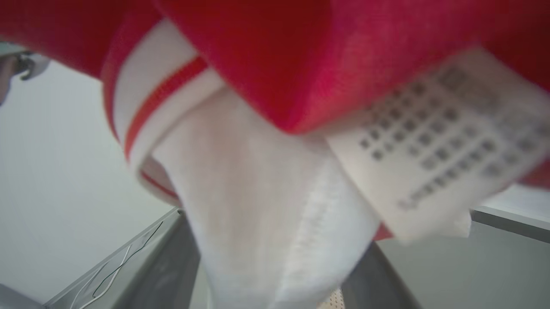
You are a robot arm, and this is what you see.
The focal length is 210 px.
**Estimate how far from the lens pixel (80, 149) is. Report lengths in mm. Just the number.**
475

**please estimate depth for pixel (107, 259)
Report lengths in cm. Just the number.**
86.8

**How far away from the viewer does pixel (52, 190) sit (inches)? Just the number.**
18.2

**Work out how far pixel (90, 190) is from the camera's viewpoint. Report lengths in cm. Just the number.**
52.6

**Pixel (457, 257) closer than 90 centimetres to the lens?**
yes

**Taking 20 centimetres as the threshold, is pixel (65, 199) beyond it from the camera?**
yes

